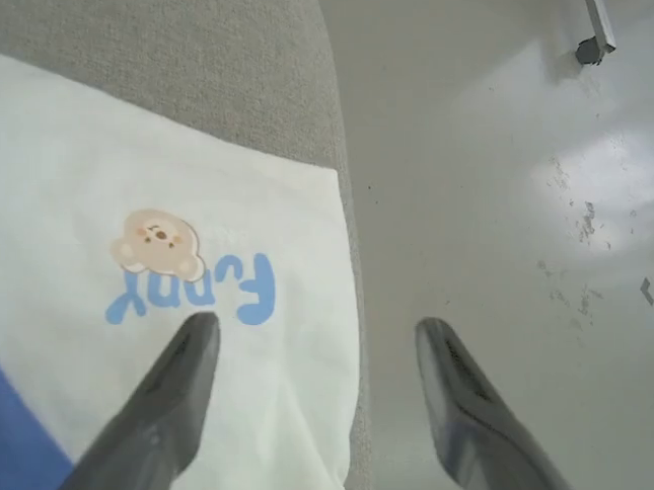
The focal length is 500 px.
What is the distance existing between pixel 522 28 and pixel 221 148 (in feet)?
3.554

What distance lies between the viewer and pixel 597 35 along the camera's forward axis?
1126mm

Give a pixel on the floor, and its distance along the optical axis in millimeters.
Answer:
[563,325], 866 millimeters

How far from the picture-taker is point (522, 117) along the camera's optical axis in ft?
3.239

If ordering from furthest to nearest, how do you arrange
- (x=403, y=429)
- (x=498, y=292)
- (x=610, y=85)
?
1. (x=610, y=85)
2. (x=498, y=292)
3. (x=403, y=429)

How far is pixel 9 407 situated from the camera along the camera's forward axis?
0.123 metres

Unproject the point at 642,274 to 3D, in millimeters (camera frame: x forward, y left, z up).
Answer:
(1044, -645, -63)

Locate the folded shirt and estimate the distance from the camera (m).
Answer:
(56, 172), 0.152 m

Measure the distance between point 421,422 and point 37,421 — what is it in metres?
0.592

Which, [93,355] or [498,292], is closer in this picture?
[93,355]

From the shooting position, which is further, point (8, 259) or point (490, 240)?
point (490, 240)

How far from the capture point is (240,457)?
0.155m

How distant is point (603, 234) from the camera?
39.93 inches

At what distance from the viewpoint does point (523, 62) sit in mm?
1048

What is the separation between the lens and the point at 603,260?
987 millimetres

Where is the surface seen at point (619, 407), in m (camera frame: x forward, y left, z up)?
(0.880, -0.516, -0.289)

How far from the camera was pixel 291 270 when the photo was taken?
0.185 metres

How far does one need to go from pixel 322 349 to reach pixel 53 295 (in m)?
0.094

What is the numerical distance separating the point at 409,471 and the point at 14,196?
0.596 meters
